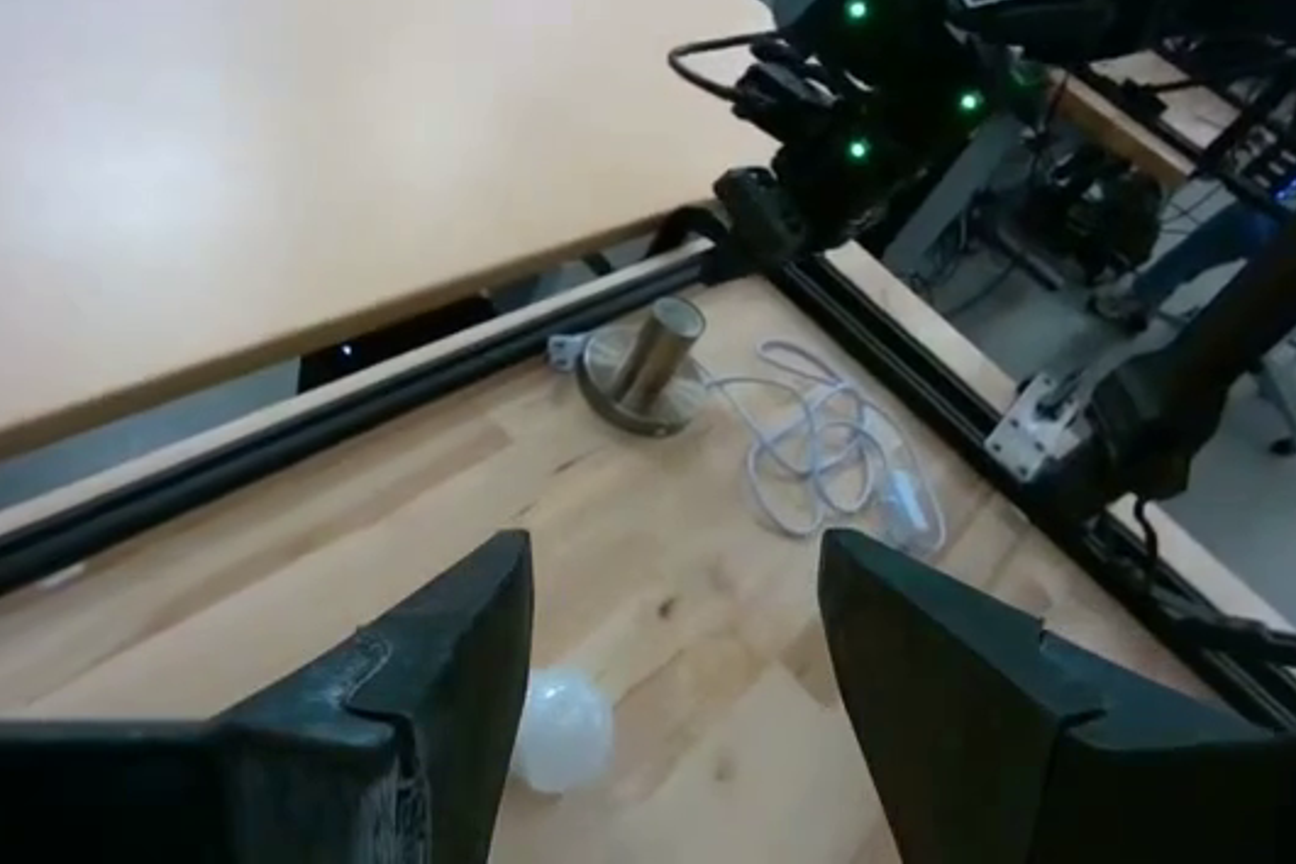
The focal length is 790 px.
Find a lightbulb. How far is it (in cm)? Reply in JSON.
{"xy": [557, 728], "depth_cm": 38.2}
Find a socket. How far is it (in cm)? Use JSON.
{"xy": [657, 372], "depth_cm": 58.6}
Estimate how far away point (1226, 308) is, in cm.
55.5
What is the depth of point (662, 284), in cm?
71.6
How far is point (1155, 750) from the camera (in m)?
0.049
